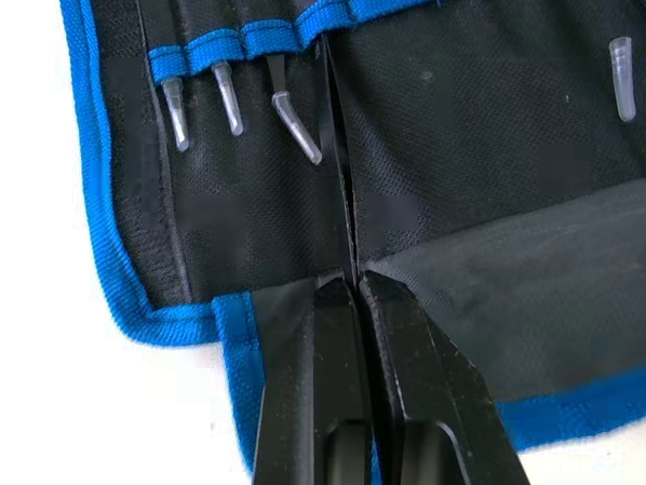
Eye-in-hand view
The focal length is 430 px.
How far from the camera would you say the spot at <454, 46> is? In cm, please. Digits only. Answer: 12.8
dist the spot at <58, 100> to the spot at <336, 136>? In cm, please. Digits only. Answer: 8.4
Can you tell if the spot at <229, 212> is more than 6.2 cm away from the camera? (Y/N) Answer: Y
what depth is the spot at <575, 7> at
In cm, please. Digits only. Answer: 12.9
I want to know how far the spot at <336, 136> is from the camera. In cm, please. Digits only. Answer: 12.0
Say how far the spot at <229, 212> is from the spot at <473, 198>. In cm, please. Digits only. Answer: 6.8
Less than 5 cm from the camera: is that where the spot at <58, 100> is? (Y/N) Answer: N
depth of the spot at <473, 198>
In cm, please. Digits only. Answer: 11.9
